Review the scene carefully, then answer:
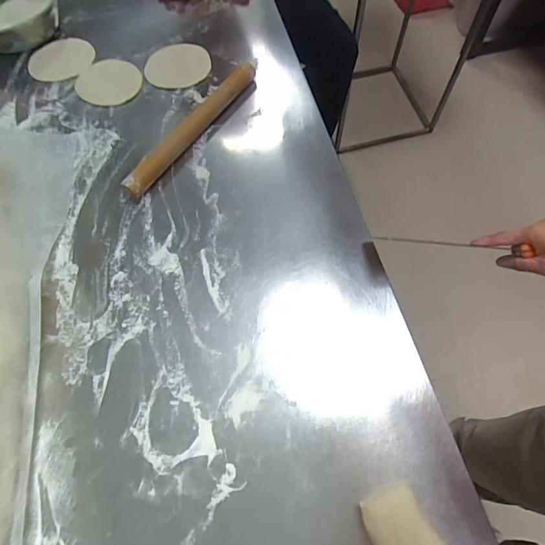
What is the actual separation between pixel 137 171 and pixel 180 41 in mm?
329

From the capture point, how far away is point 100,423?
0.48 metres

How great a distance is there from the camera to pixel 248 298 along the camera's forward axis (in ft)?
1.76

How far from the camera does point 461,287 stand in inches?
47.44

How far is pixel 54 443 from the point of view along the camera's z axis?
0.47 m

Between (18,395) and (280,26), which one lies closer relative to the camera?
(18,395)

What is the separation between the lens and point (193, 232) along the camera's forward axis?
58.3cm

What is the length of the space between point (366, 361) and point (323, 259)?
0.488ft

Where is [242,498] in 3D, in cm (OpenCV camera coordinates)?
(-3.3, 24.7, 43.8)

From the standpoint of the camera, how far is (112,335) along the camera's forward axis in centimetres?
52.0

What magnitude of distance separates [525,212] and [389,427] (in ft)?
5.62

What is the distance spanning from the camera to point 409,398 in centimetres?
47.8

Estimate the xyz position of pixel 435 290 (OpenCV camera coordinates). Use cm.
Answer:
(49.2, 5.4, 120.9)

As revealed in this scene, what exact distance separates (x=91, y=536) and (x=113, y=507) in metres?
0.03

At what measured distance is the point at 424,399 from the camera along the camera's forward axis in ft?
1.56

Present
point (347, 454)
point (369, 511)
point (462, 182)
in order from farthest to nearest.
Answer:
point (462, 182) → point (347, 454) → point (369, 511)

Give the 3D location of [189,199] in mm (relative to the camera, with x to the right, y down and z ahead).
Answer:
(-126, -111, 607)

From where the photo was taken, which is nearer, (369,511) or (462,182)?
(369,511)

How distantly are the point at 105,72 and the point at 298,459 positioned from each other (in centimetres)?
73.5

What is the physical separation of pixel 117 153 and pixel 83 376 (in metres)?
0.36

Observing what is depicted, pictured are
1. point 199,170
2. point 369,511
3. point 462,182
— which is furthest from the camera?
point 462,182

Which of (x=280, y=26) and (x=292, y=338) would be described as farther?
(x=280, y=26)

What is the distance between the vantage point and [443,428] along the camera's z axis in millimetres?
456
